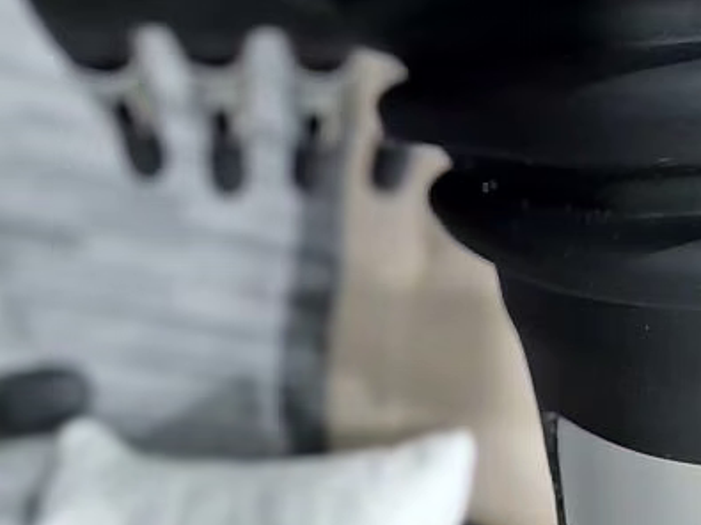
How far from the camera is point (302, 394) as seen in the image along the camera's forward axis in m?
0.67

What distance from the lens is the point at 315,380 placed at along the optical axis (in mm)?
686

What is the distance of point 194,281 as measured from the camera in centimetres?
64.3

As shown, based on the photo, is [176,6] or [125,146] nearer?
[176,6]

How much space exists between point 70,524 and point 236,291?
0.31 metres

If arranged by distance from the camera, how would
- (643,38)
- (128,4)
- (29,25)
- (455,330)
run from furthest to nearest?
(29,25) → (455,330) → (128,4) → (643,38)

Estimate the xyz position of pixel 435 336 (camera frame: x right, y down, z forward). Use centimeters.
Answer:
(7.2, 6.4, 48.6)

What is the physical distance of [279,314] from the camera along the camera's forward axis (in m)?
0.68

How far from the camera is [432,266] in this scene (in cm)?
51.8

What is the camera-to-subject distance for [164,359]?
23.87 inches

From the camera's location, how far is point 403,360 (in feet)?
1.67

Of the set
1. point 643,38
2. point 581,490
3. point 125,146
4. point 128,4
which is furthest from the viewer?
point 125,146

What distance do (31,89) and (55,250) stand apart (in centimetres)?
18.9

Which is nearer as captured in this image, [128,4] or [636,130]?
[636,130]

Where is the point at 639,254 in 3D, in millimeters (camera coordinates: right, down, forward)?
(33, -1, 69)

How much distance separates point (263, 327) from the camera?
0.67 metres

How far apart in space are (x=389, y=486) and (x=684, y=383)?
32.6cm

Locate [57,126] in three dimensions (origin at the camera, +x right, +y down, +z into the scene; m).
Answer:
(-0.333, -0.155, 0.610)

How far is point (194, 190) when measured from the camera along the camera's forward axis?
26.24 inches

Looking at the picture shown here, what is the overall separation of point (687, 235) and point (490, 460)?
1.236 feet

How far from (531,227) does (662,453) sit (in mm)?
43

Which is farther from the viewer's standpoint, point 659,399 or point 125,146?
point 125,146

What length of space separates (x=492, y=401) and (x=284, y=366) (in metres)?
0.31
